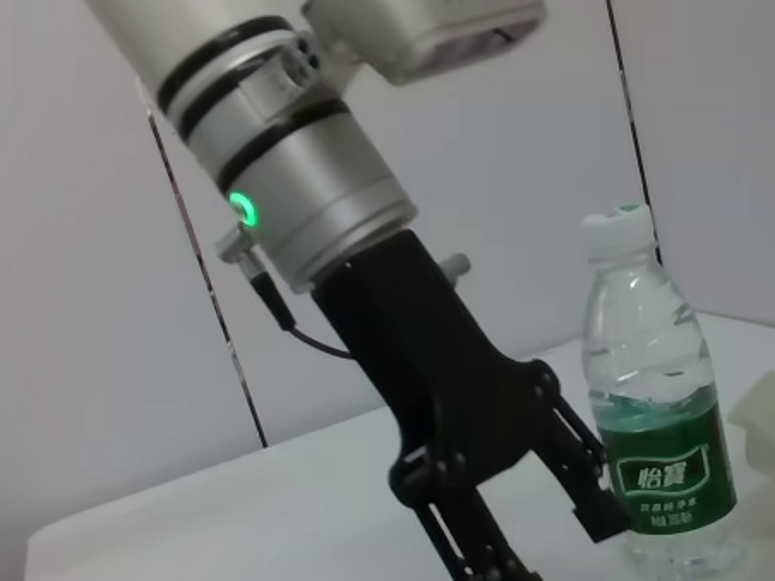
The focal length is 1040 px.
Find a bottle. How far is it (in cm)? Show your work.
Position in the image: (657, 419)
Opposite edges: (590, 407), (716, 383)
Size in pixels = sqrt((716 - 590)^2 + (407 - 383)^2) = 128 px
Real size: about 5.9 cm
Distance = focal length * real size / size in pixels = 1040 * 5.9 / 128 = 47.9 cm
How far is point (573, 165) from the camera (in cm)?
96.6
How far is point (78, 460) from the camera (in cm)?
84.4
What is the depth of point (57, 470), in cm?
83.9
